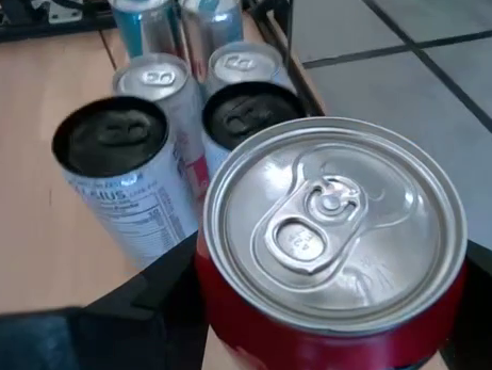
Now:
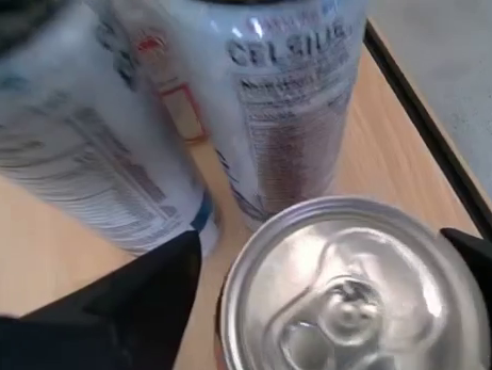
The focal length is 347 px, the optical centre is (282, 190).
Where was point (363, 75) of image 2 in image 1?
hidden
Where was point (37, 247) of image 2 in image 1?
[58, 281]
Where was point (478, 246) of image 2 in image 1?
on the gripper
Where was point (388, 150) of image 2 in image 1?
hidden
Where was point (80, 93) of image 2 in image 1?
[162, 181]
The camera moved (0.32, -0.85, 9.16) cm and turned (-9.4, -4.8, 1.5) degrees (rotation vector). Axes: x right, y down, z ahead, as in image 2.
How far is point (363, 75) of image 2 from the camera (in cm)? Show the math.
Same point in image 1: hidden, so can't triangulate
Depth ≈ 26.4 cm
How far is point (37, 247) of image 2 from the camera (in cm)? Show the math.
Same point in image 1: (58, 281)
Lens distortion: small
Corrected for the turn = (58, 281) rotated by (9.4, 4.8, -1.5) degrees = (104, 224)
Parallax in x = 104 - 37 = 67 px
Pixels from centre = 104 - 282 = -178 px
Depth = (focal length * move right - pixels from centre * move ahead) / parallax = (347 * 0.32 - (-178) * 9.16) / 67 = (111.04 - (-1630.48)) / 67 = 1741.52 / 67 = 26.0 cm
